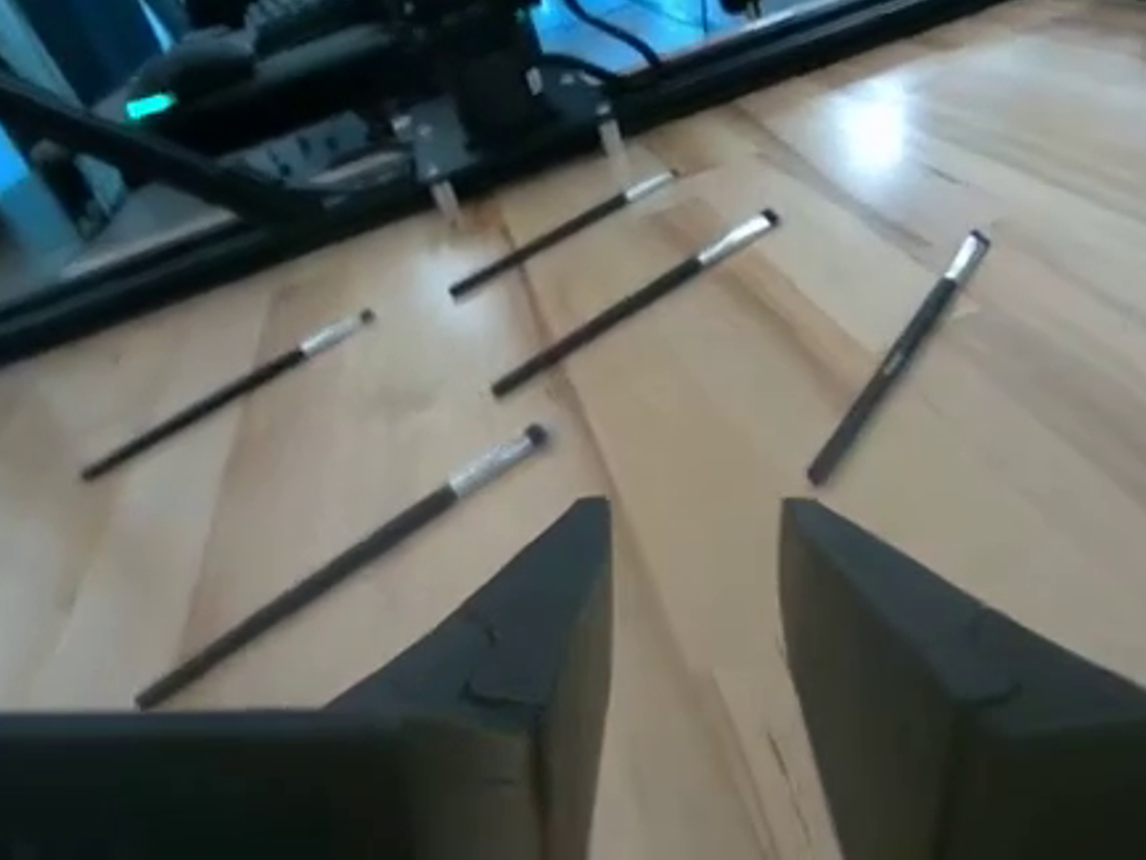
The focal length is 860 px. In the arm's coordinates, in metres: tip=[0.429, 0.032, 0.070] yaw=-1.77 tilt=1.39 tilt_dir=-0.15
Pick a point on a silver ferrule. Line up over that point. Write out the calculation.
Silver ferrule: at (752, 228)
Spot straight below the gripper: below the image
Error right in the image: about 0.029 m
Error up in the image: about 0.272 m
Image right, in the arm's axes = (cos(yaw), sin(yaw)) = (cos(-1.77), sin(-1.77)) = (-0.198, -0.980)
Image up, in the arm's axes = (-sin(yaw), cos(yaw)) = (0.980, -0.198)
Move = error right * image right + error up * image up = 0.029 * (-0.198, -0.980) + 0.272 * (0.980, -0.198) = (0.261, -0.082) m
New position = tip + move = (0.429, 0.032) + (0.261, -0.082) = (0.690, -0.050) m
Length of the move = sqrt(0.261^2 + (-0.082)^2) = 0.274 m
Already lined up (within 0.02 m)? 0.274 >= 0.02, so no
